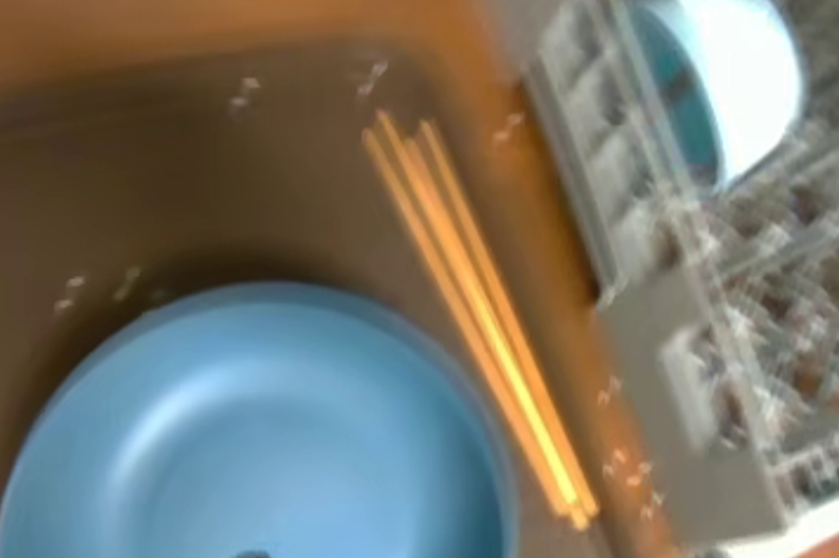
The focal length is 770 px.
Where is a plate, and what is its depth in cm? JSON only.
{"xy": [270, 426], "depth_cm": 37.6}
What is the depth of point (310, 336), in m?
0.372
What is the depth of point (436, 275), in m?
0.429
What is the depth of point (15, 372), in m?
0.344
